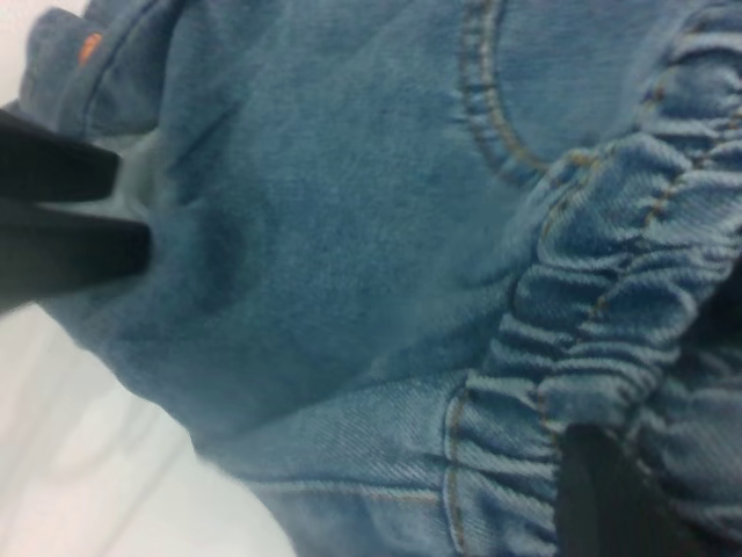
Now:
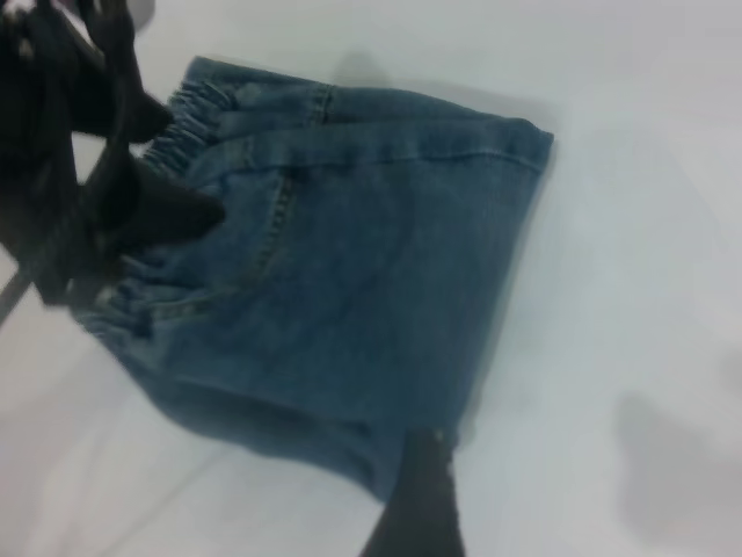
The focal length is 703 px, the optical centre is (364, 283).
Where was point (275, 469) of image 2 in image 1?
[217, 490]
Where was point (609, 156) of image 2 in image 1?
out of view
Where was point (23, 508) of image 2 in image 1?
out of view
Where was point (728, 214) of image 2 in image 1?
out of view
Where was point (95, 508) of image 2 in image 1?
out of view
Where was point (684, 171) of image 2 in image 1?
out of view
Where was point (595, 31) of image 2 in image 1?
out of view
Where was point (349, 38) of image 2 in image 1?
out of view
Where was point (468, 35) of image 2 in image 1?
out of view
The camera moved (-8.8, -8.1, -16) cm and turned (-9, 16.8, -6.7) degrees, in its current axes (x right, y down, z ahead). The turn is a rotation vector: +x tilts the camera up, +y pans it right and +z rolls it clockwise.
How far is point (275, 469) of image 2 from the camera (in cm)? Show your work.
Same point in image 1: (217, 490)
Lens distortion: small
Without the rotation = (217, 490) rotated by (9, -16.8, 6.7) degrees = (-30, 358)
Shift in x = -30 − 275 = -305 px
Pixels from centre = -30 − 364 = -394 px
Depth = (focal length × move right − pixels from centre × move ahead) ÷ shift = (703 × (-8.8) − (-394) × (-16)) ÷ (-305) = (-6186.4 − 6304) ÷ (-305) = -12490.4 ÷ (-305) = 41.0 cm
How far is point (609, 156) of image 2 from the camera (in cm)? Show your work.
Same point in image 1: out of view, so can't triangulate
Estimated depth ≈ 35.7 cm
